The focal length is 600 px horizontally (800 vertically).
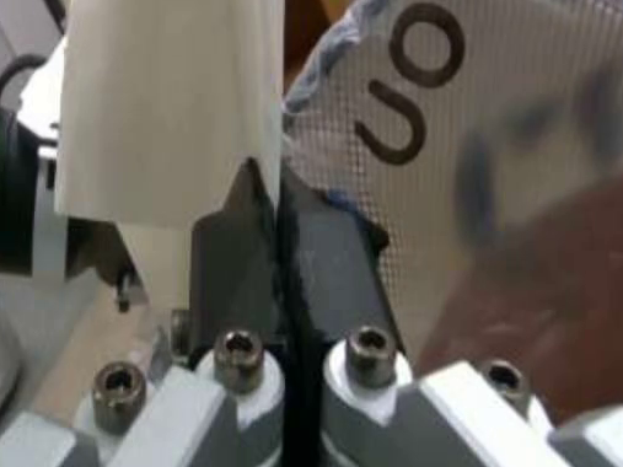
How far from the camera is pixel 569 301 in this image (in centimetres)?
26.7

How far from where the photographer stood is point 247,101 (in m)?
0.134

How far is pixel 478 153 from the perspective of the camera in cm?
25.4

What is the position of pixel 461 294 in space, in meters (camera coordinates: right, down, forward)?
(0.062, 0.019, 0.272)

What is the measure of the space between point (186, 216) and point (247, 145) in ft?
0.076

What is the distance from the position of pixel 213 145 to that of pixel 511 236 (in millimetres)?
160

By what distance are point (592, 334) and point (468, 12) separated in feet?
0.372

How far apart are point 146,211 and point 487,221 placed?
16.1 centimetres

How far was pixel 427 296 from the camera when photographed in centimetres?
27.3

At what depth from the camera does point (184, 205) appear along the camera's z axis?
0.478ft

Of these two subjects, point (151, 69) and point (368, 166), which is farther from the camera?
point (368, 166)

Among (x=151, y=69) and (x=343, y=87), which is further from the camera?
(x=343, y=87)

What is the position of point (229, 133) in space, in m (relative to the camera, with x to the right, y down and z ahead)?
(-0.020, -0.018, 0.139)

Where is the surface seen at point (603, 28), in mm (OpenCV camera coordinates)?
(103, -55, 231)

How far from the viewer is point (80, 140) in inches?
5.30

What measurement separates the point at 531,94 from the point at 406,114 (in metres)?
0.046

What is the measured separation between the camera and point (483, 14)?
0.781 feet

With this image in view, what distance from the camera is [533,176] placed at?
0.831 ft

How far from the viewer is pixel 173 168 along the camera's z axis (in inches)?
5.60

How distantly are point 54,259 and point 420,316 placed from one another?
0.157 metres
